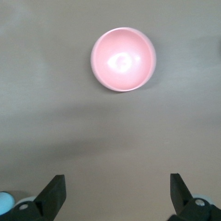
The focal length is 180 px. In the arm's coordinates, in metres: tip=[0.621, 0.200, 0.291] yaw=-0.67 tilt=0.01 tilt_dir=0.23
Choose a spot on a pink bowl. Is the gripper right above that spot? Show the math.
Pink bowl: at (124, 59)
Going straight down, the gripper lands at: (124, 121)
Error right in the image ≈ 0.001 m
Error up in the image ≈ 0.154 m
Image right, in the arm's axes = (cos(yaw), sin(yaw)) = (cos(-0.67), sin(-0.67)) = (0.784, -0.621)
Image up, in the arm's axes = (-sin(yaw), cos(yaw)) = (0.621, 0.784)
Move = error right × image right + error up × image up = 0.001 × (0.784, -0.621) + 0.154 × (0.621, 0.784) = (0.096, 0.120) m
New position = tip + move = (0.621, 0.200) + (0.096, 0.120) = (0.717, 0.320) m
Length of the move = √(0.096² + 0.120²) = 0.154 m
Lined up (within 0.02 m)? 0.154 ≥ 0.02, so no
